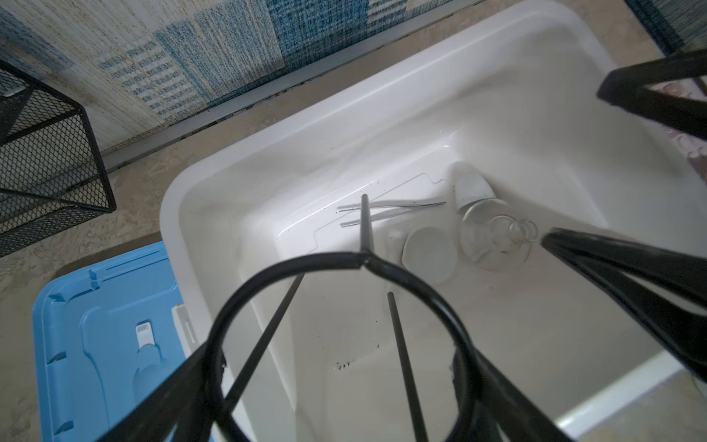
**Question:** Tell me how far into the scene point [466, 248] sits, measured from the camera.
**Answer:** 28.8cm

**Question:** Compare the depth of the tripod at [367, 260] and the bin at [344, 100]. Which is farther?
**Answer:** the bin

**Question:** Out of the flask at [493, 245] and point [163, 298], which one is the farther away?
**Answer:** point [163, 298]

**Question:** Tell me the distance from the viewpoint to point [357, 315].
**Answer:** 31.1cm

**Question:** Please determine how far apart the bin at [344, 100] and the tripod at [367, 260] are.
**Answer:** 13.4cm

